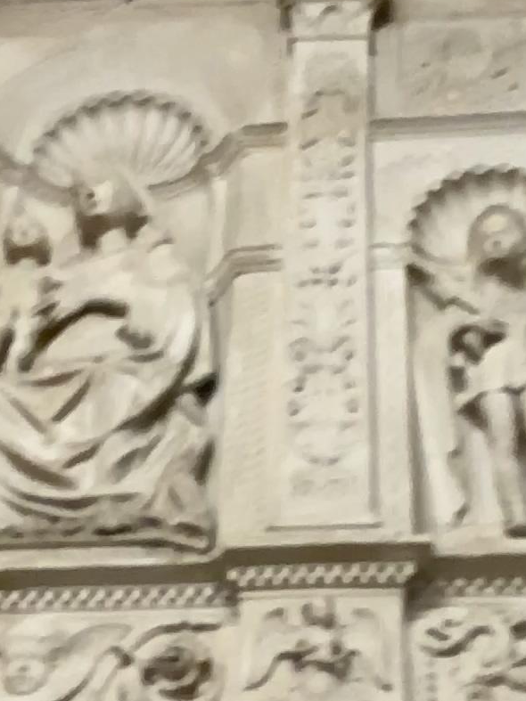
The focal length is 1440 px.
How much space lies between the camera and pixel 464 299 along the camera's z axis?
2.32 metres

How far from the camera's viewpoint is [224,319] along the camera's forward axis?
91.6 inches

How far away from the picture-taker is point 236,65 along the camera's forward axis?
108 inches

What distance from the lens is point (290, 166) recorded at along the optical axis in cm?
254

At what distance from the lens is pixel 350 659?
1853mm

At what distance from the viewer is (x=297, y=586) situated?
1934 millimetres

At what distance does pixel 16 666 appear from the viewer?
1.91m

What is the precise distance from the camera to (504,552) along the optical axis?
1952 mm

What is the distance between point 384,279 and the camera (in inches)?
91.9
